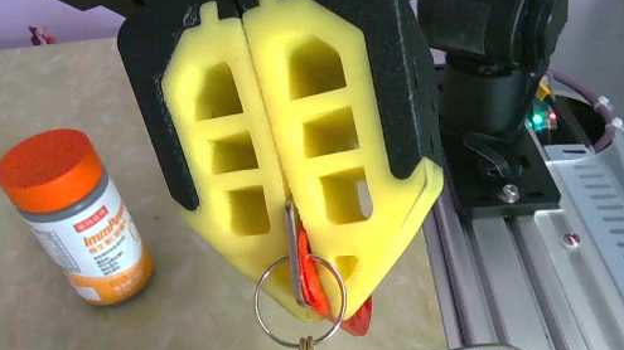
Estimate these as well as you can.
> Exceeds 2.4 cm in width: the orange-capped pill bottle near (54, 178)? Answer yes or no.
Yes
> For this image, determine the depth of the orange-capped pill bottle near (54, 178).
25.3 cm
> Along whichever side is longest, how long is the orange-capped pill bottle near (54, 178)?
11.3 cm
